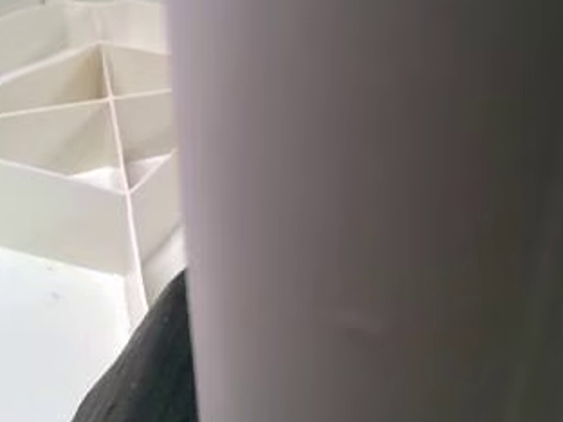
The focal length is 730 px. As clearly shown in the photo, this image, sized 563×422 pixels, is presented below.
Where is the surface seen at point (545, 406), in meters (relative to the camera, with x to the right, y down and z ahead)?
(0.020, 0.015, 0.054)

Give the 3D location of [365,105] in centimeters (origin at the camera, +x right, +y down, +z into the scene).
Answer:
(0.6, -0.7, 4.9)

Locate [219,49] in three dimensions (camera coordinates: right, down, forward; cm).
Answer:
(-0.5, -1.2, 5.5)

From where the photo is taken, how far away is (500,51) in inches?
1.75

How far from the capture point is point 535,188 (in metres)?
0.047

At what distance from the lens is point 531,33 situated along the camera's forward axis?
0.044 meters

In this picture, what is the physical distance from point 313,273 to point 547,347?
0.059ft

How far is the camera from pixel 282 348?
5.9 cm

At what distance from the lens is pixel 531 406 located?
54mm

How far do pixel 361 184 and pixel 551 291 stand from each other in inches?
0.61

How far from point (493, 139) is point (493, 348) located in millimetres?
16

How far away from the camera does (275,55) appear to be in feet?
0.166

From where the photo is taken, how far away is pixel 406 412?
57mm

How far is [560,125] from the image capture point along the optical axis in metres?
0.045

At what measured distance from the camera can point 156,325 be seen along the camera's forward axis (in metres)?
0.076
